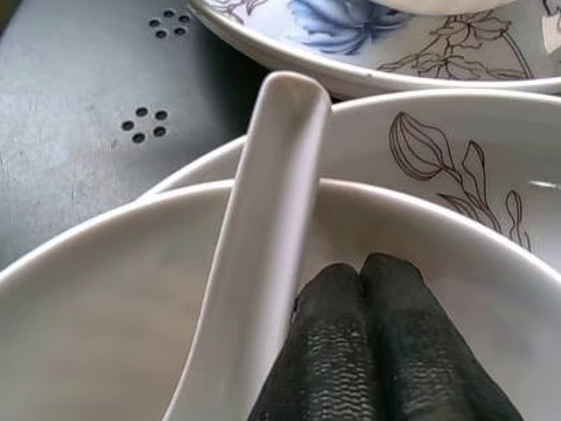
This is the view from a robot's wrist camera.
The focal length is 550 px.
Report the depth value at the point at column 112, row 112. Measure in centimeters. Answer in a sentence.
The estimated depth of the point at column 112, row 112 from the camera is 19.5 centimeters.
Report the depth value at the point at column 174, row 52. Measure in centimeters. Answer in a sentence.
The estimated depth of the point at column 174, row 52 from the camera is 20.8 centimeters.
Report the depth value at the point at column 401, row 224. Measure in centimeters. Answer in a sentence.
The estimated depth of the point at column 401, row 224 from the camera is 11.2 centimeters.
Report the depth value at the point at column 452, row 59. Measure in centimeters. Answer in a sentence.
The estimated depth of the point at column 452, row 59 from the camera is 18.7 centimeters.
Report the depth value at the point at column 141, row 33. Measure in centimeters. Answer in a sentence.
The estimated depth of the point at column 141, row 33 from the camera is 21.5 centimeters.
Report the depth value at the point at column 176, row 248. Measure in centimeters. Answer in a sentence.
The estimated depth of the point at column 176, row 248 from the camera is 11.4 centimeters.
